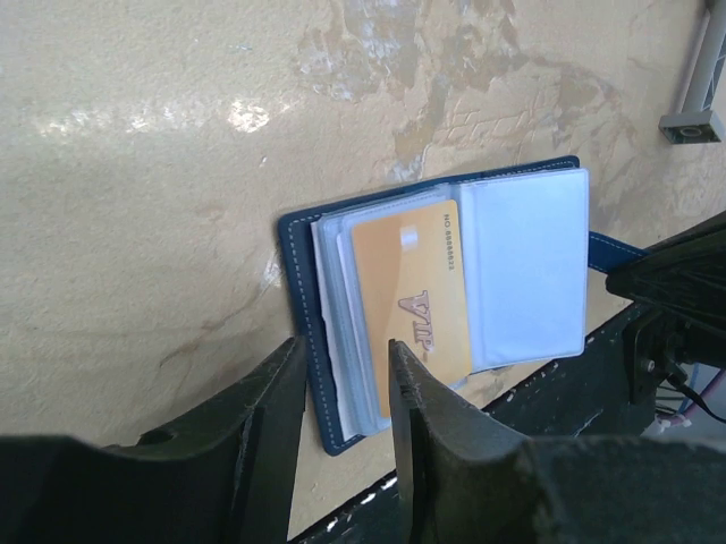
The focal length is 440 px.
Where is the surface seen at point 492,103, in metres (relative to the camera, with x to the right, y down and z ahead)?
(0.060, -0.084, 0.214)

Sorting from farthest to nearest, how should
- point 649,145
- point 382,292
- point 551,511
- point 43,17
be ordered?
point 649,145, point 382,292, point 43,17, point 551,511

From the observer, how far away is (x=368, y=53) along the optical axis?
0.555 ft

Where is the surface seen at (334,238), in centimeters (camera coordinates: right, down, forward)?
(-1.3, -1.3, 16.1)

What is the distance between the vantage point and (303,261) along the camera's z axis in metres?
0.164

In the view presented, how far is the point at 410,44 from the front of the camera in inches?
7.07

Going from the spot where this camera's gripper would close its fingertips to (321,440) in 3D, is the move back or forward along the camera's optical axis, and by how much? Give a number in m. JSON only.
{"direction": "forward", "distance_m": 0.038}

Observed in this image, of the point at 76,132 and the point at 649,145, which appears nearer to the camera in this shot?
the point at 76,132

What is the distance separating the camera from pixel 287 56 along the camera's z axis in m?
0.151

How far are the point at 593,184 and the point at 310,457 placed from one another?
9.26 inches

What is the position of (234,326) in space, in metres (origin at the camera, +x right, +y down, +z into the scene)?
(-0.048, 0.018, 0.156)

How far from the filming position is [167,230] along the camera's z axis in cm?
13.8

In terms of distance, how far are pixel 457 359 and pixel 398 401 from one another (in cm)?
11.5

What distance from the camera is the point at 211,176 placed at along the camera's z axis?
14.3 cm

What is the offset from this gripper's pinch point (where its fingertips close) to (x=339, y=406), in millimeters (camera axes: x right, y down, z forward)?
(-4, 29, 32)

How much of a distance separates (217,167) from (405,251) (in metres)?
0.078

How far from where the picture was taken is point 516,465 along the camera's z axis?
0.116 ft

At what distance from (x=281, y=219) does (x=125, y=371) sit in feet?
0.232

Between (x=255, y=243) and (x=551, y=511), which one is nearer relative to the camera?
(x=551, y=511)

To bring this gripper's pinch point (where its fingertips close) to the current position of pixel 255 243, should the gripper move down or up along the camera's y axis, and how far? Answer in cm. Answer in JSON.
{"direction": "up", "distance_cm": 3.6}

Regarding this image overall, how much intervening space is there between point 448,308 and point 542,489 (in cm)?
16.9

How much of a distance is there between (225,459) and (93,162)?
10.3 centimetres

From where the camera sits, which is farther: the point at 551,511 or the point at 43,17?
the point at 43,17

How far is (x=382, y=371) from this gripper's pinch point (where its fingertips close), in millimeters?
41

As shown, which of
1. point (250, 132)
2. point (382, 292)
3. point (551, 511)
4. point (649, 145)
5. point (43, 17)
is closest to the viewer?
point (551, 511)

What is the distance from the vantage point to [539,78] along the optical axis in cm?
23.1

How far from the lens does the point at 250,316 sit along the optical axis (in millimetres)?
159
